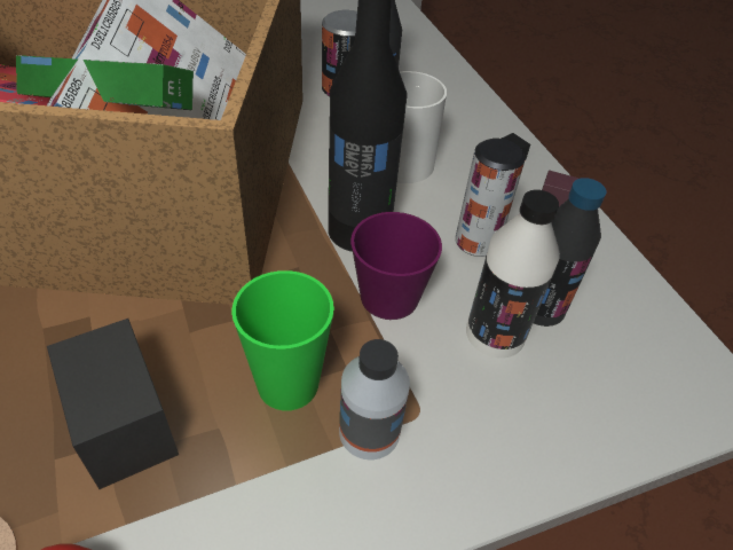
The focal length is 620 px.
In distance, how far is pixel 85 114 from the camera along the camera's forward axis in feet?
1.643

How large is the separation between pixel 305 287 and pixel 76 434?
212mm

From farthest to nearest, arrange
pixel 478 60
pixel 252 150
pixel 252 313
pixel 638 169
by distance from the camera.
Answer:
pixel 478 60 > pixel 638 169 > pixel 252 150 > pixel 252 313

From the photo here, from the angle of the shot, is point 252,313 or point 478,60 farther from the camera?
point 478,60

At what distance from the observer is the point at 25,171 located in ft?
1.775

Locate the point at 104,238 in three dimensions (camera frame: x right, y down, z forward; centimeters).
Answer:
(-25.1, -3.5, 59.7)

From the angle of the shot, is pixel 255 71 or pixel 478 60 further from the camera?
pixel 478 60

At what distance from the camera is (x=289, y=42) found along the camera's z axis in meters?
0.751

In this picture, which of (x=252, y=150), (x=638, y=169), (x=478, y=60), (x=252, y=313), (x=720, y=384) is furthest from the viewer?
(x=478, y=60)

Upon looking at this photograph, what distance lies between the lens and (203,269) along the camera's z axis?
0.621 metres

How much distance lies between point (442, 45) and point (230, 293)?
25.84 inches

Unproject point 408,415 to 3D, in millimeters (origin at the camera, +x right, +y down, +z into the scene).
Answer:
(39, 131, 581)

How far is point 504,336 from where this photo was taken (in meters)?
0.605

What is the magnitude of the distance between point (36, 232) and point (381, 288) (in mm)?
336

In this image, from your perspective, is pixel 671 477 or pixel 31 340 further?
pixel 31 340

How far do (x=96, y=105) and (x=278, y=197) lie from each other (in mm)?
238

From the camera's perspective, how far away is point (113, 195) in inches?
21.86

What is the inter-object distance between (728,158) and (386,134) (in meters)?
1.768

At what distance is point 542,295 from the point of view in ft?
1.878

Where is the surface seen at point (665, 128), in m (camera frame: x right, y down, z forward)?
(0.988, -0.482, 2.052)

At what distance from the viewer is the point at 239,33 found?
2.772 feet

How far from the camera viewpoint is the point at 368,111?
23.01 inches

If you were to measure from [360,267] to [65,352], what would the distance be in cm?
26.9
